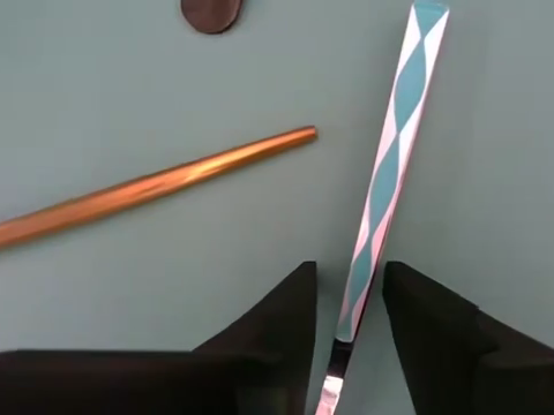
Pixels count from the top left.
sideways + vertical offset from gripper axis to the silver spoon @ (388,183)
Answer:
0.4 inches right; 1.1 inches up.
sideways + vertical offset from gripper axis to the copper spoon handle @ (127,198)
Answer:
2.6 inches left; 0.9 inches up.
